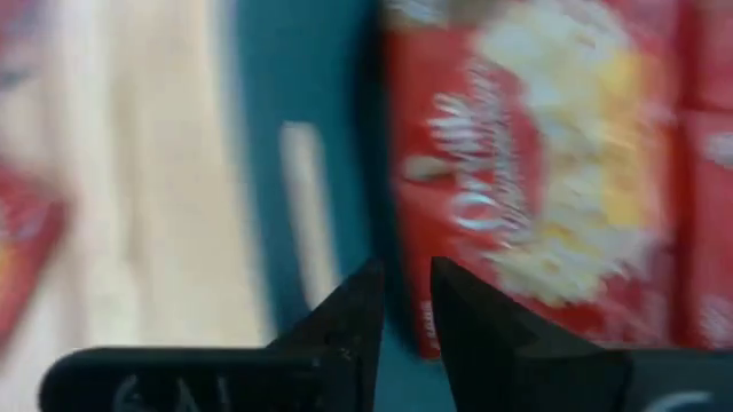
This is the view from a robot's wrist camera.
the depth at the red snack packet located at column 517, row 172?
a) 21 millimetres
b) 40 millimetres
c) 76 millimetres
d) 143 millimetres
d)
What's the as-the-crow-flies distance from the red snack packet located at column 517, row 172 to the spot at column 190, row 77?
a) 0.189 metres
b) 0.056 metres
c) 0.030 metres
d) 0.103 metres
a)
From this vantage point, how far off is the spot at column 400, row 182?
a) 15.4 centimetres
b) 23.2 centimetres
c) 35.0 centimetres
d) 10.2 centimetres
a)
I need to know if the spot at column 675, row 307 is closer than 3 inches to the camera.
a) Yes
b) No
b)
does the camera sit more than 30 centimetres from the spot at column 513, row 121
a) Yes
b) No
b)
